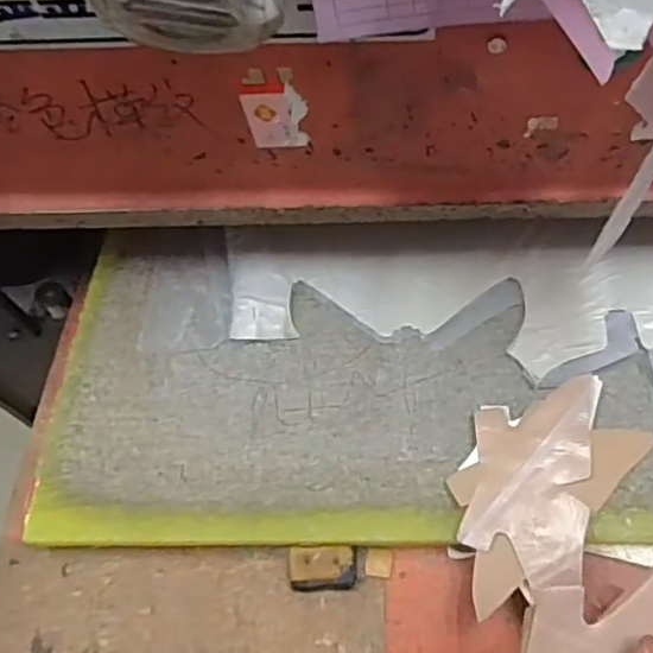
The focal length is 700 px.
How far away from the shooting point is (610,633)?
34.2 cm

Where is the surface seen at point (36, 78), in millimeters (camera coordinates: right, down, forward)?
(-193, -172, 497)

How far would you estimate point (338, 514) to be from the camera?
0.55 meters

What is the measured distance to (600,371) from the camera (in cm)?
56.8

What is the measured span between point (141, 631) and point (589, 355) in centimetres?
41.4

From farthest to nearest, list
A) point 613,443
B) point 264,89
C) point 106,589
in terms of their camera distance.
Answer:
point 106,589 > point 613,443 > point 264,89

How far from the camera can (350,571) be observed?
0.56m

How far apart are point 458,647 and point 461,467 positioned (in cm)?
12.9

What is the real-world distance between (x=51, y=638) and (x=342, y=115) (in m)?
0.45

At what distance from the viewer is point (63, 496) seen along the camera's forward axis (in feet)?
1.96

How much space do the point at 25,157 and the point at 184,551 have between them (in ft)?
1.08

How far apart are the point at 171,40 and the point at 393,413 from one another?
349 millimetres

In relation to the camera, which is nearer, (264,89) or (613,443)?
(264,89)

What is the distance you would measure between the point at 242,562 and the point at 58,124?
0.36 metres

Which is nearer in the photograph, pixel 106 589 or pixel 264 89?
pixel 264 89

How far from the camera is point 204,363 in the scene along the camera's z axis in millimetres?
634

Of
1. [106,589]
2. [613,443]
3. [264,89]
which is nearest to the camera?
[264,89]

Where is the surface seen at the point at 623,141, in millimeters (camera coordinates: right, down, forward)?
(225, -138, 484)

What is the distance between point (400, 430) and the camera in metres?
0.58

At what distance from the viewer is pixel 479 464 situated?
54.8 centimetres

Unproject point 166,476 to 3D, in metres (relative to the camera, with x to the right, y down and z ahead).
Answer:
(-0.120, 0.117, 0.594)

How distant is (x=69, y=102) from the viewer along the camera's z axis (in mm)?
510
